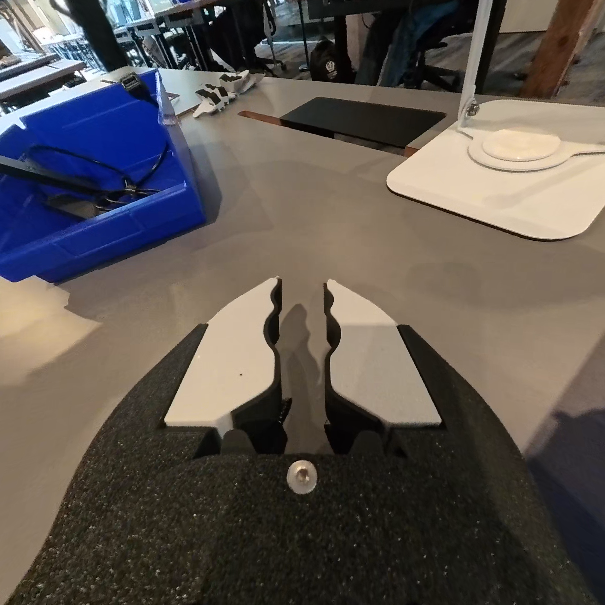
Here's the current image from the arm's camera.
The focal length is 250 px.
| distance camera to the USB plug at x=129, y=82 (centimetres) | 35.8 |
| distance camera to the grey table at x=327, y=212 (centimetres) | 26.3 |
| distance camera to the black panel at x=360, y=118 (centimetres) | 38.1 |
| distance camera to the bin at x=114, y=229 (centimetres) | 25.5 |
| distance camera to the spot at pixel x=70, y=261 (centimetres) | 26.3 |
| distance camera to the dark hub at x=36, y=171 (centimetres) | 27.8 |
